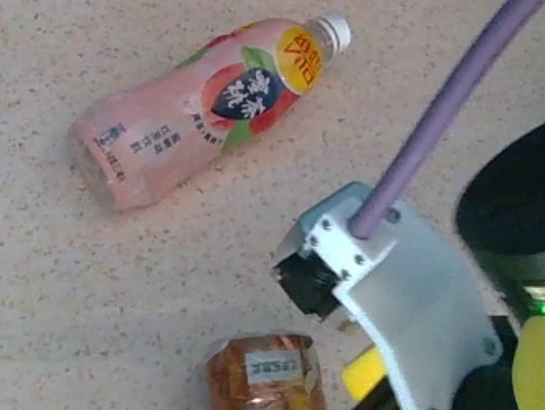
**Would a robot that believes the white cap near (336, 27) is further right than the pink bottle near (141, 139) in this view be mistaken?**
no

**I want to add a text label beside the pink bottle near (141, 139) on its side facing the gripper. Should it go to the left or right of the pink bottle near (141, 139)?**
right

